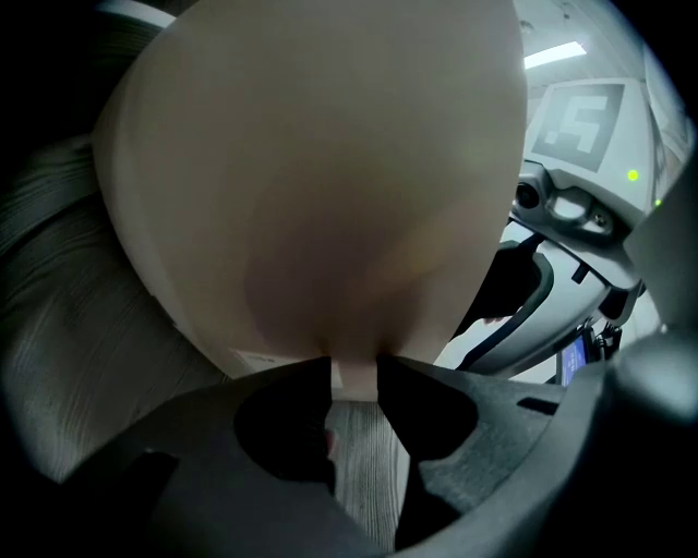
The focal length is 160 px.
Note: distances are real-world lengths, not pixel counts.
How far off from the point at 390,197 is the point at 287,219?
41mm

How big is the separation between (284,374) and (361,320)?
0.161 feet

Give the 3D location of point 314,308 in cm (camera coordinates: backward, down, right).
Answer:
(-9.1, 1.8, -2.0)

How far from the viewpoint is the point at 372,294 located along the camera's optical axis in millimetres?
81

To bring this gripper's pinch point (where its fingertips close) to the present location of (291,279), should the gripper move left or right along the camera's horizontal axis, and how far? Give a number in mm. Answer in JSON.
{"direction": "left", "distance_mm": 36}

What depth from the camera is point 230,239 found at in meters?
0.07

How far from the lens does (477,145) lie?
0.130 ft

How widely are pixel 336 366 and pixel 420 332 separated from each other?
7.5cm

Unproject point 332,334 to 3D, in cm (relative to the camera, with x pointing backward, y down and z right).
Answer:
(-10.1, 3.6, -1.2)

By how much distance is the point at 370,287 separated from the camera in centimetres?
7.8

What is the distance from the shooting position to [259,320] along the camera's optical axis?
0.10 meters

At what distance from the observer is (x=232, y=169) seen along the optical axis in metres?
0.05

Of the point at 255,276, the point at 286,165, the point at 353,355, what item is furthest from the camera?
the point at 353,355

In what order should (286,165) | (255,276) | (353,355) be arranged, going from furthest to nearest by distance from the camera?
(353,355) > (255,276) > (286,165)

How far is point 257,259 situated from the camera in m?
0.07

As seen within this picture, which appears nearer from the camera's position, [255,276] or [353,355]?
[255,276]

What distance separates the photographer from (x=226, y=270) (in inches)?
2.95

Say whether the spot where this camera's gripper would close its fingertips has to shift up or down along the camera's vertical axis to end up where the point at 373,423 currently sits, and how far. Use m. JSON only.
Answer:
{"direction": "down", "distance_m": 0.125}

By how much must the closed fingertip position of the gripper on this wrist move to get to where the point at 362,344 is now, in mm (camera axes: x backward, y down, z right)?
(3, -7, 0)

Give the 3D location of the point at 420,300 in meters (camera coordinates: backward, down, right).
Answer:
(-0.082, 0.012, 0.037)

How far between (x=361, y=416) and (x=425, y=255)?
0.684 feet

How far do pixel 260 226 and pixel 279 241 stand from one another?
15 mm

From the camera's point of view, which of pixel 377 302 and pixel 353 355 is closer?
pixel 377 302

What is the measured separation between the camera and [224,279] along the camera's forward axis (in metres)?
0.08

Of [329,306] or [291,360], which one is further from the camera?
[291,360]

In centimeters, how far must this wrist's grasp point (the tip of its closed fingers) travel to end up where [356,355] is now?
0.9

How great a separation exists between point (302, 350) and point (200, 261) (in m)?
0.09
